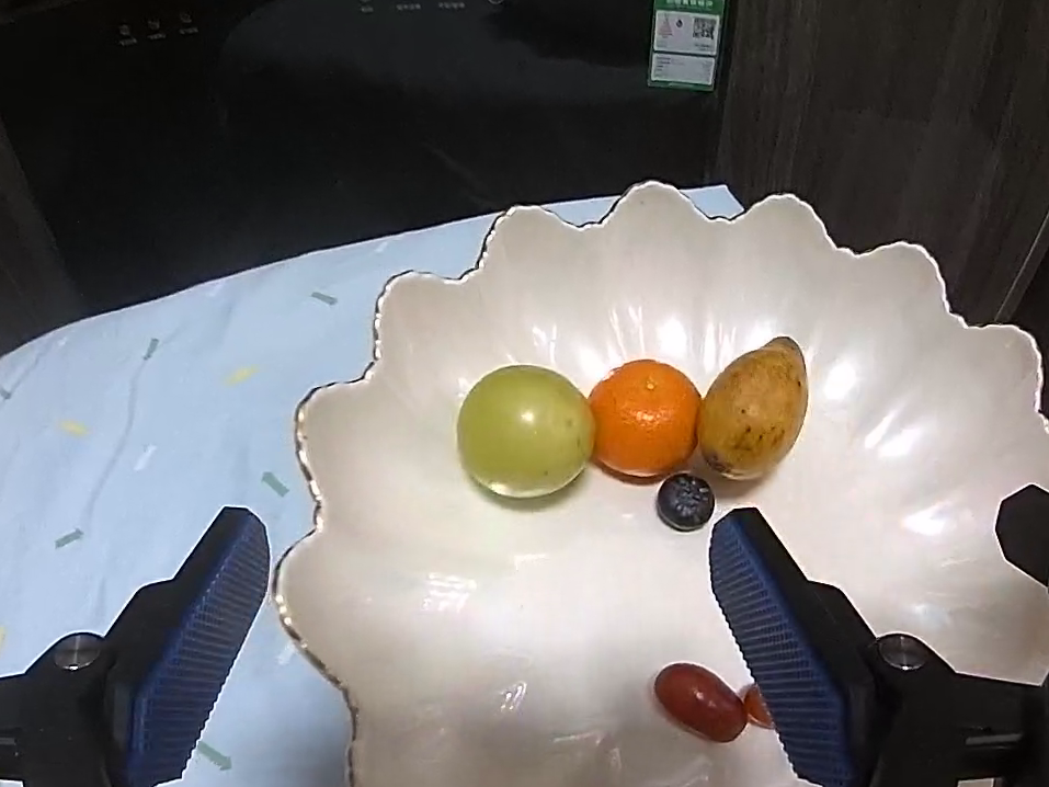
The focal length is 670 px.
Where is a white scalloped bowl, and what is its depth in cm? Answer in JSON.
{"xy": [493, 643], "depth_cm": 21.0}
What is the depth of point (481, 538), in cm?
23.9
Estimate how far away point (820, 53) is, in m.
0.374
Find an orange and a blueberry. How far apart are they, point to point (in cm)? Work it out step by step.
Orange: at (646, 406), depth ~ 23.9 cm
Blueberry: at (688, 500), depth ~ 23.4 cm
Offset across the image ~ 3.8 cm
Depth offset = 23.9 - 23.4 = 0.5 cm
Straight-line distance = sqrt(offset across the image**2 + depth offset**2) = sqrt(3.8**2 + 0.5**2) = 3.8 cm
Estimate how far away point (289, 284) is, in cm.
35.2
